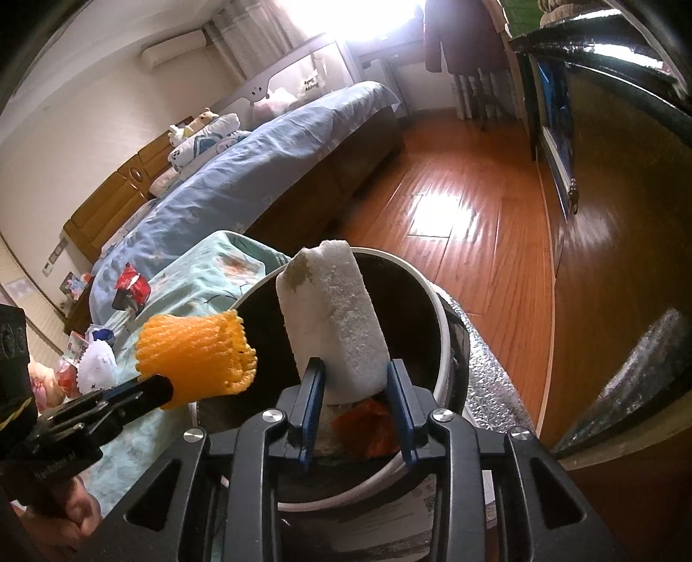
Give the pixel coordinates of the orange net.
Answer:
(195,350)

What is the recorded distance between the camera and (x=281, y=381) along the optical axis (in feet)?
0.832

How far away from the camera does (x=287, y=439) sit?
7.2cm

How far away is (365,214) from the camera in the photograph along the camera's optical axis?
1177mm

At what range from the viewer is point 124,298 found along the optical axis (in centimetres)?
29.7

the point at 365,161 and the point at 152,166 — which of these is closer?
the point at 365,161

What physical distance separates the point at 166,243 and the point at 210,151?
130.0cm

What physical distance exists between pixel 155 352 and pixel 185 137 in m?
2.020

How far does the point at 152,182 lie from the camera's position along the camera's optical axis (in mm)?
1875

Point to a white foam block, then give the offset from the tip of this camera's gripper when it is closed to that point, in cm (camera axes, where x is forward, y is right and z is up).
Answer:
(333, 311), offset (-1.5, -0.9, 3.0)

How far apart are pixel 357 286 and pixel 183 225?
68.3 centimetres

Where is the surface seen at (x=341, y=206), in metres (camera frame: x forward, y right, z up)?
(1.184, -0.048, 0.417)

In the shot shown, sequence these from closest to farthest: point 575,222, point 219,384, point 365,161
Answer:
point 219,384
point 575,222
point 365,161

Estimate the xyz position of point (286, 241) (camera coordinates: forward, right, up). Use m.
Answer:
(0.940, -0.238, 0.205)

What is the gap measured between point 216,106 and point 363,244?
2270 millimetres

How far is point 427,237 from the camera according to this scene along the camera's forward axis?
36.86 inches

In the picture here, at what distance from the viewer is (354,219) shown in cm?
117.9

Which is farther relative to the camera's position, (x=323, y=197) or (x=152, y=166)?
(x=152, y=166)

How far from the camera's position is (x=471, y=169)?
114.2cm
